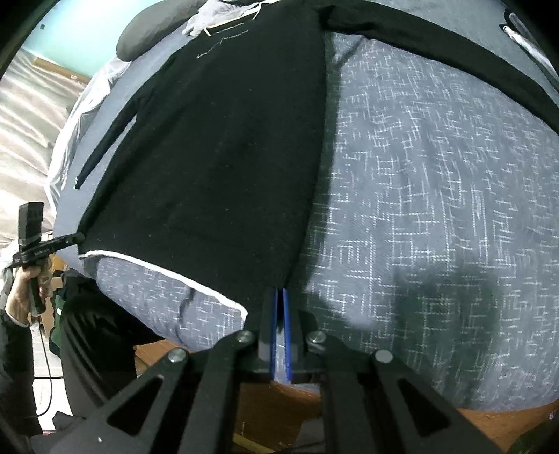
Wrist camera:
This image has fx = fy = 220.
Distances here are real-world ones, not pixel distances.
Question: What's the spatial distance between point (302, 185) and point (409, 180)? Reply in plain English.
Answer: Straight line: 7.9 centimetres.

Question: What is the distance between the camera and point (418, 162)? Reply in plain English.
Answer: The camera is 12.1 centimetres from point (418, 162).

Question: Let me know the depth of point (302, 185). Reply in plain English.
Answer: Its depth is about 15.8 centimetres.

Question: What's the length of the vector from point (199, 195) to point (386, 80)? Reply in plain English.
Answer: ~22.7 centimetres

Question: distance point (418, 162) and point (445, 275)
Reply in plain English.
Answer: Somewhere around 7.8 centimetres.

